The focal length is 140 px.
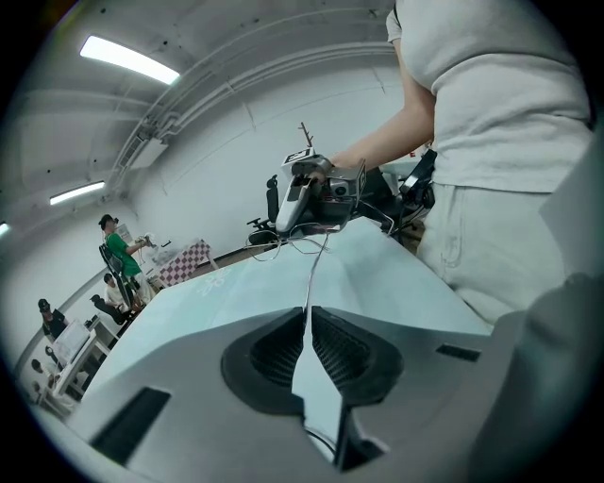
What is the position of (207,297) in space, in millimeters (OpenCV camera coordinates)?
(-319, 194, 390)

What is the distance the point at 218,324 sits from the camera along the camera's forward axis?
266mm

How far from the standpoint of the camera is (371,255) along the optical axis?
0.312 m

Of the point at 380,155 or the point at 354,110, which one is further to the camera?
the point at 354,110

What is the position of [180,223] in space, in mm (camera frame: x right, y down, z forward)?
(-3063, -370, 2836)

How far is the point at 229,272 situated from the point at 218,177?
9.326ft

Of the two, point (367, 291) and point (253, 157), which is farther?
point (253, 157)

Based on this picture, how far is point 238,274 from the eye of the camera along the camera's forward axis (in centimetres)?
46.3

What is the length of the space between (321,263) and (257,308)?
0.604 feet

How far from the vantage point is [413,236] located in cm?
142.0

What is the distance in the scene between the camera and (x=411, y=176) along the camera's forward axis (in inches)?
8.34

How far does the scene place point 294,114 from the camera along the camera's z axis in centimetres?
212.0

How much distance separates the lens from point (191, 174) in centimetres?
242.2

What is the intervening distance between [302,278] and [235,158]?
2964 millimetres

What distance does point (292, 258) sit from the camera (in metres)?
0.428

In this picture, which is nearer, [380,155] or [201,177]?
[380,155]

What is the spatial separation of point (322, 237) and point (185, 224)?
3.821 metres
